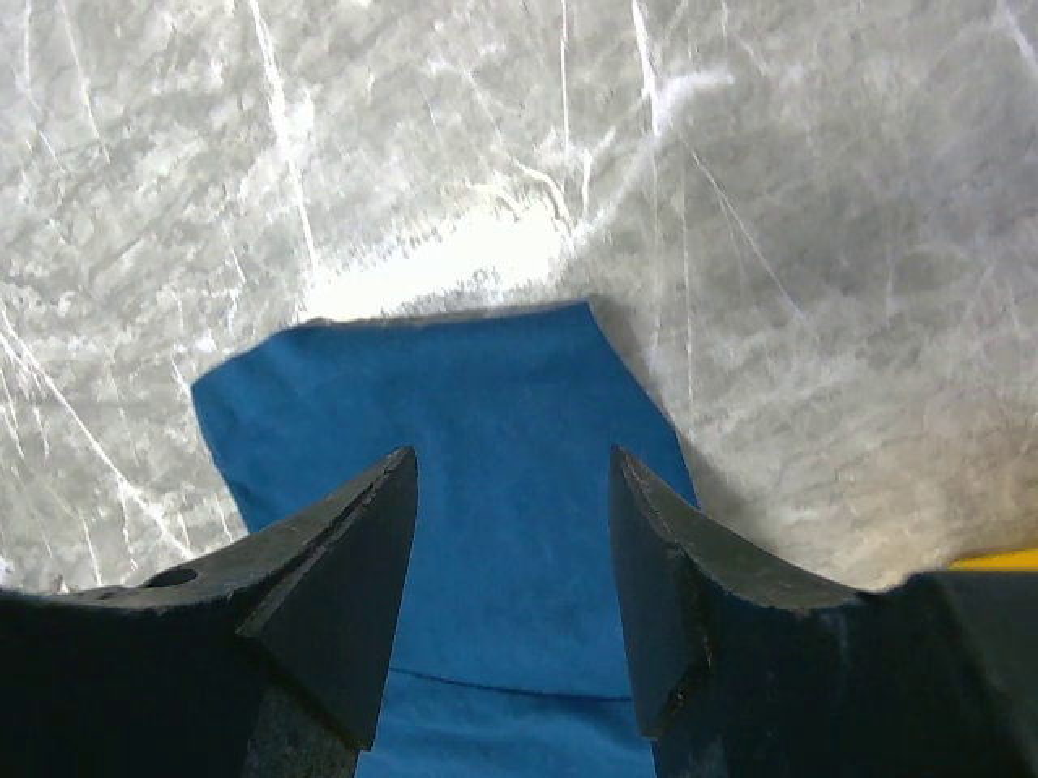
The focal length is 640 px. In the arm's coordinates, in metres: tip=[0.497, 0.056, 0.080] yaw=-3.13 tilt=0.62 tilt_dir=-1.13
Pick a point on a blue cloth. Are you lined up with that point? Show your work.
Blue cloth: pixel (513, 406)
Going straight down, the gripper lands at: (568, 390)
Gap right in the picture ≈ -0.018 m
Gap up in the picture ≈ -0.007 m
Picture right, in the arm's axes = (cos(yaw), sin(yaw)) = (cos(-3.13), sin(-3.13)) = (-1.000, -0.012)
Picture up, in the arm's axes = (-sin(yaw), cos(yaw)) = (0.012, -1.000)
Move = gap right × picture right + gap up × picture up = -0.018 × (-1.000, -0.012) + (-0.007) × (0.012, -1.000) = (0.018, 0.007) m
New position = tip + move = (0.497, 0.056) + (0.018, 0.007) = (0.515, 0.063) m
Length of the move = √(0.018² + 0.007²) = 0.019 m
Lined up (within 0.02 m)? 0.019 < 0.02, so yes
